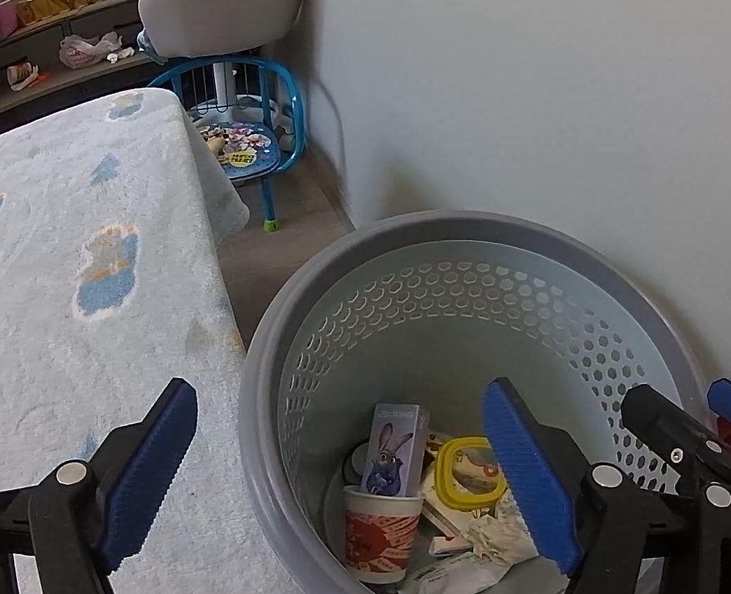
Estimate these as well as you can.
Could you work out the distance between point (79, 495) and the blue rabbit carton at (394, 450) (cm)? About 31.9 centimetres, straight-line.
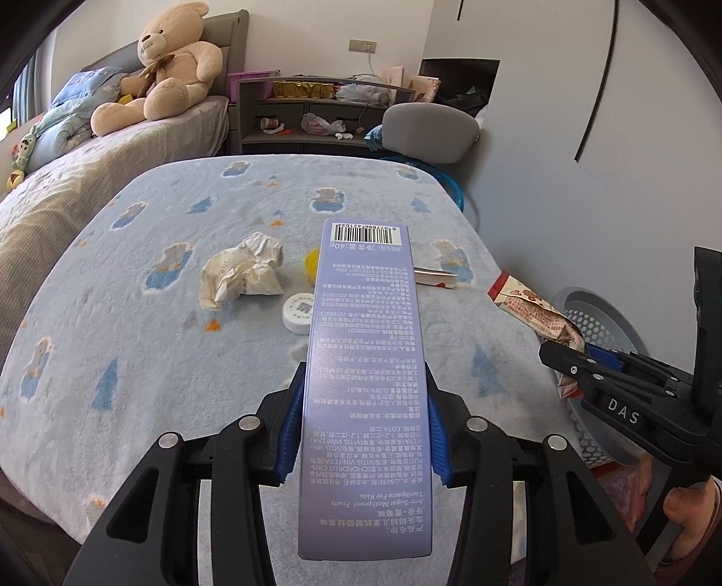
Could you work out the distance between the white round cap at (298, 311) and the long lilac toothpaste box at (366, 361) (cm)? About 14.7 centimetres, straight-line.
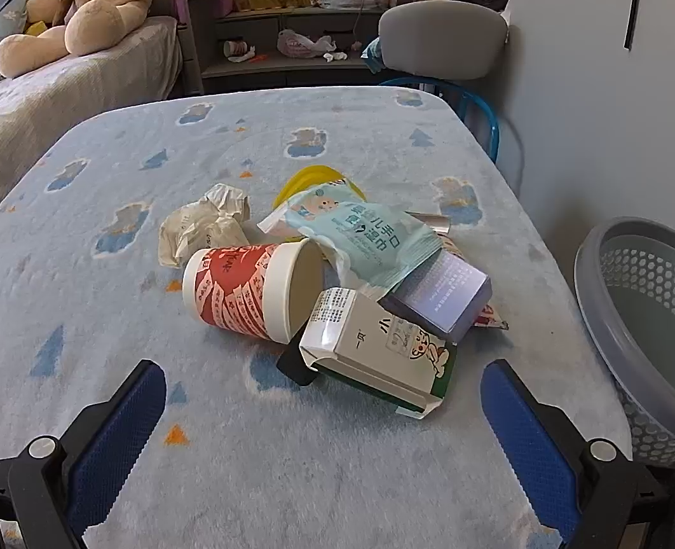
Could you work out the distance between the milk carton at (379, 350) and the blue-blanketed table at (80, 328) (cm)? About 23.8 centimetres, straight-line.
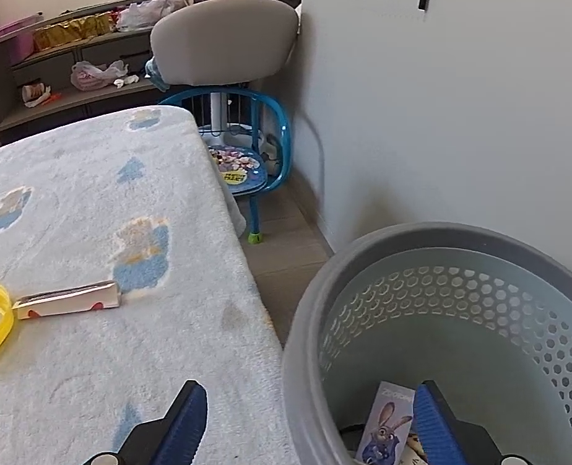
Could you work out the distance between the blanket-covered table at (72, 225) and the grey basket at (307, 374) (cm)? About 26.0 centimetres, straight-line.
